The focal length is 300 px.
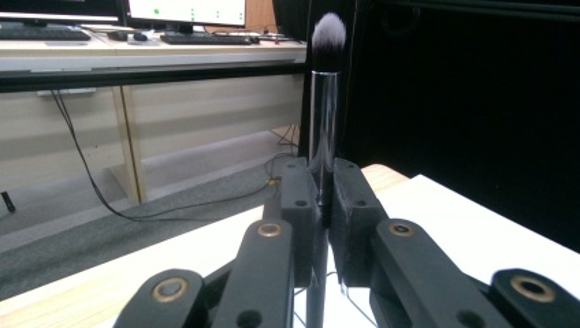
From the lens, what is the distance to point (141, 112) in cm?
128.3

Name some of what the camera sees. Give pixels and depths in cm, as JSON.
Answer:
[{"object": "brush", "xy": [324, 111], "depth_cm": 8.8}]

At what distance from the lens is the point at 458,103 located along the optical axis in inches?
44.39

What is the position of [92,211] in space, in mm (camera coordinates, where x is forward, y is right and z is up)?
(1385, -932, -221)

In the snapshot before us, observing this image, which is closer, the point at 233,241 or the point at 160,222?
the point at 233,241

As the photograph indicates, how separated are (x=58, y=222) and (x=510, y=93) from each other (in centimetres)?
186.3

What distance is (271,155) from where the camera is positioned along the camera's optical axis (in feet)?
6.80

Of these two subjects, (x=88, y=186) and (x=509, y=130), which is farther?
(x=88, y=186)

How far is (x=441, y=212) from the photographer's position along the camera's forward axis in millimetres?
513

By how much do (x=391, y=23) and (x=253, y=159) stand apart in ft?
3.74

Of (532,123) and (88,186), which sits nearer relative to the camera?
(532,123)

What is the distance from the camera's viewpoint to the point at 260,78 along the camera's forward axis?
161.9cm

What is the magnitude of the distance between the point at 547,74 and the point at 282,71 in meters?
0.88

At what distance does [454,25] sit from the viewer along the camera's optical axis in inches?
42.91

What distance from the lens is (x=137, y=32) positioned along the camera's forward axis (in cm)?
136.8

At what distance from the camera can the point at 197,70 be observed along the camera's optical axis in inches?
37.58

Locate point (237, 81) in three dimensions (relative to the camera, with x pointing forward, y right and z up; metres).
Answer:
(1.528, -0.275, 0.427)

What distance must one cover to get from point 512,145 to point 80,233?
1748 millimetres
